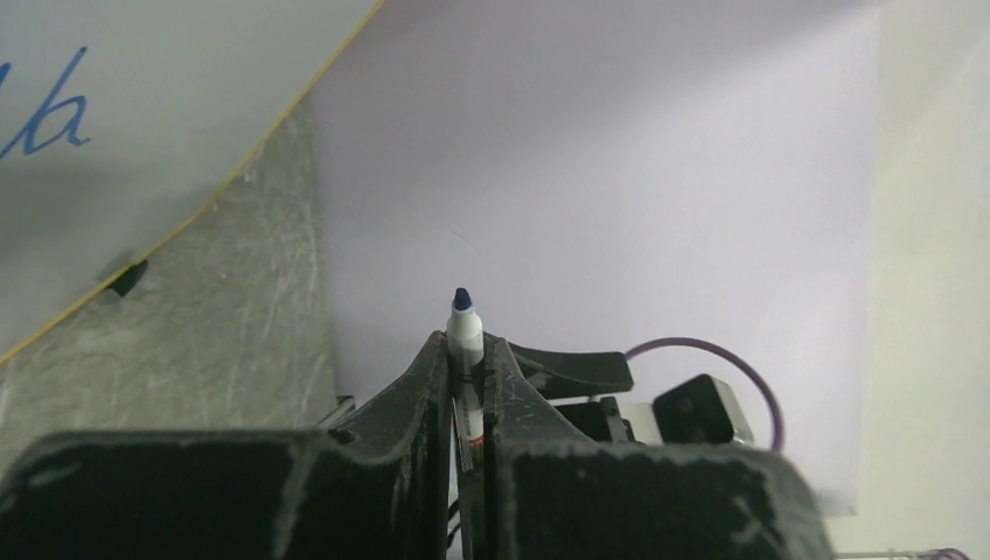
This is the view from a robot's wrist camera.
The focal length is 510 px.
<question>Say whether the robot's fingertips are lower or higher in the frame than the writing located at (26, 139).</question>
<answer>lower</answer>
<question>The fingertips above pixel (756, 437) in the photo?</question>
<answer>yes</answer>
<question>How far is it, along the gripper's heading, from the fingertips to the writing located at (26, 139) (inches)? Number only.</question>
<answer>0.7</answer>
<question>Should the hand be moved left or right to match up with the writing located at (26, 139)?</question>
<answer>left</answer>
